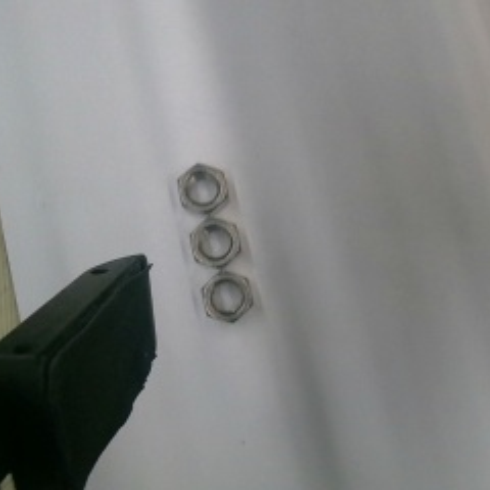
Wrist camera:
The true width of the steel nut @ column 205, row 192 is 2.2 centimetres.
To grasp the smaller nut @ column 227, row 297, the gripper must open about 2.2 centimetres.
